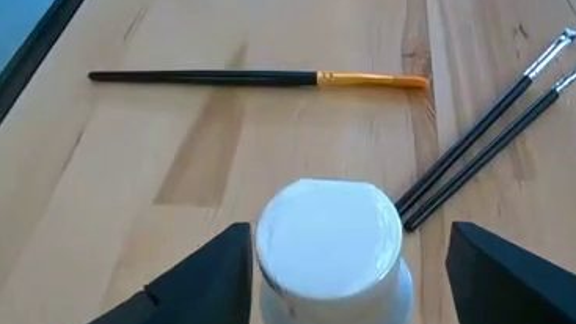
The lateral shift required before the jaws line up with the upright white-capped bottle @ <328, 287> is 0.7 centimetres to the left.
